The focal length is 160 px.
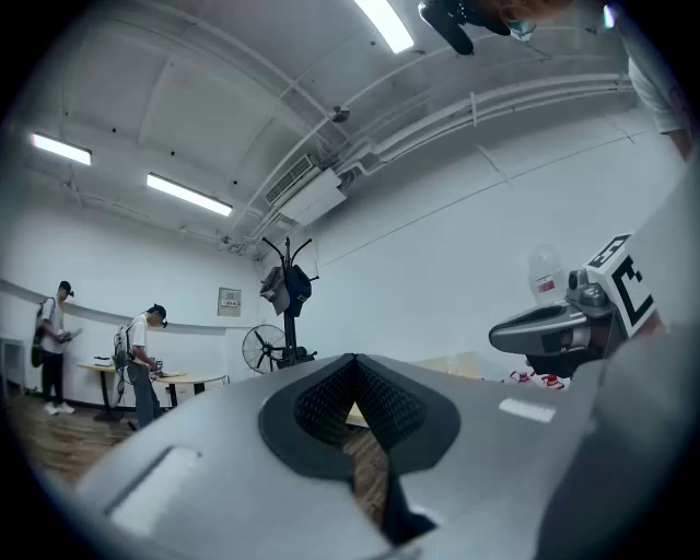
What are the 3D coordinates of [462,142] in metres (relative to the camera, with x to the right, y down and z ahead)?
(1.323, -1.617, 1.448)

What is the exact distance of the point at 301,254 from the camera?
268.2 cm

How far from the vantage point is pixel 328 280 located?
222.7 centimetres

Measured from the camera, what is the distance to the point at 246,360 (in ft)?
6.86

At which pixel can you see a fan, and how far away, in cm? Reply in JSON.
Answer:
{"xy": [263, 348], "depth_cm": 222.7}

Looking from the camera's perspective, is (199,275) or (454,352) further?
(199,275)

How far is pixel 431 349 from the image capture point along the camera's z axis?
134.0 centimetres

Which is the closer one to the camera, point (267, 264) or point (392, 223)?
point (392, 223)

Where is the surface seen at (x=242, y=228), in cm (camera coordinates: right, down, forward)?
(-202.6, -87.9, 263.4)

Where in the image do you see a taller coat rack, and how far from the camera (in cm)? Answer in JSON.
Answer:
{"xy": [287, 292], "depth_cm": 79.4}

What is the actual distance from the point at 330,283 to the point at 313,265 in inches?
19.12

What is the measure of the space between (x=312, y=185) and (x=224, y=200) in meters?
1.55

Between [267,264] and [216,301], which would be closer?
[216,301]

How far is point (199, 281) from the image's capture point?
2314mm

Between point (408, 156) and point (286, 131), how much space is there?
5.222 feet

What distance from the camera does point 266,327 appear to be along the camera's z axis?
7.805ft

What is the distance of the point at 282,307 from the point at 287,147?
6.987 ft

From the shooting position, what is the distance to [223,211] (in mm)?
1765

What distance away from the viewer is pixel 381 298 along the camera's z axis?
1736 millimetres
